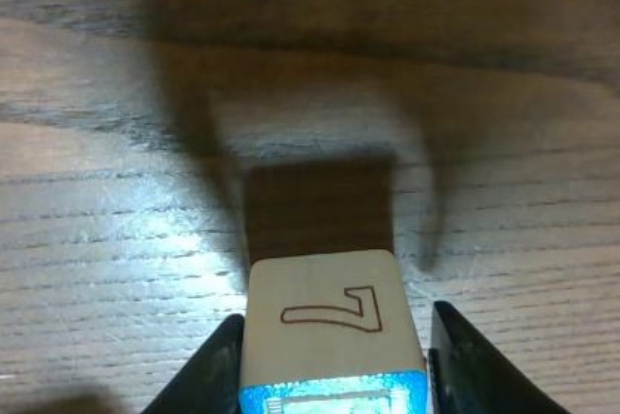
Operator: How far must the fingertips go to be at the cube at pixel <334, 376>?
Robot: Close to 20 millimetres.
